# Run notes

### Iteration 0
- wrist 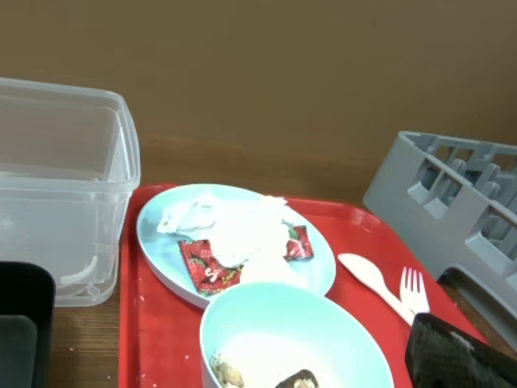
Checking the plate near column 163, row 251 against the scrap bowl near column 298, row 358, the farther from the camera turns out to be the plate.
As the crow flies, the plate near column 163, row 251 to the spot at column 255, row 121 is 32.8 centimetres.
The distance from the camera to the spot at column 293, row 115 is 65.7 centimetres.

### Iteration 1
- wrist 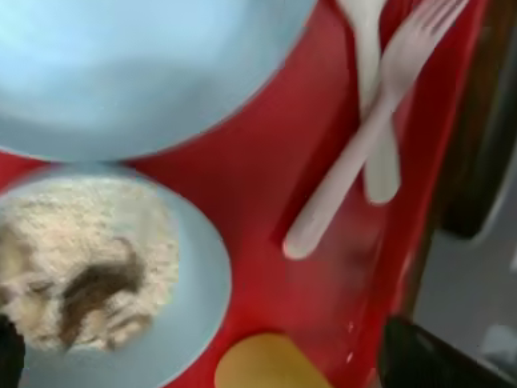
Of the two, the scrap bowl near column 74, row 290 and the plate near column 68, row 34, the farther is the scrap bowl.
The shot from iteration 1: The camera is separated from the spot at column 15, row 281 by 18.6 centimetres.
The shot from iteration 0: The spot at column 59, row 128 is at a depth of 40.2 centimetres.

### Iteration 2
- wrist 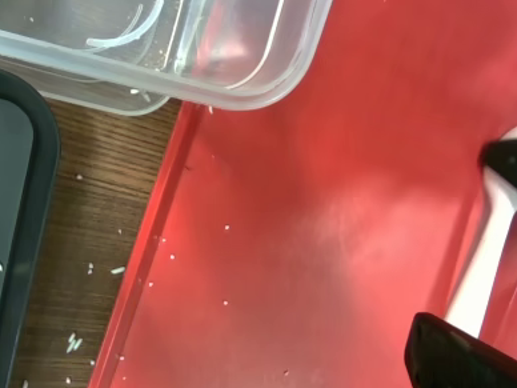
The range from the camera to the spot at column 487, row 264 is 31.2 centimetres.
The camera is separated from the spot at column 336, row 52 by 23.2 centimetres.
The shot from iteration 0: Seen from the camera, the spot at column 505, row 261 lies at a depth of 41.5 centimetres.
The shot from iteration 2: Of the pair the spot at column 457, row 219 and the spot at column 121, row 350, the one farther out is the spot at column 457, row 219.
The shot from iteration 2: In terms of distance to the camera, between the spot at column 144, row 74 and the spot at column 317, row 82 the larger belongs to the spot at column 317, row 82.
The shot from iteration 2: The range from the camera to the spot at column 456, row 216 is 29.5 centimetres.
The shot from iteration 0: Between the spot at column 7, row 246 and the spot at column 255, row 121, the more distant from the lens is the spot at column 255, row 121.
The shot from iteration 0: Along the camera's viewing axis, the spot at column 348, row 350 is 29.9 centimetres out.
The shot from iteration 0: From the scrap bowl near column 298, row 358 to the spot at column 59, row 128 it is 30.0 centimetres.
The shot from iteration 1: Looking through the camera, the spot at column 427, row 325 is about 33.0 centimetres away.
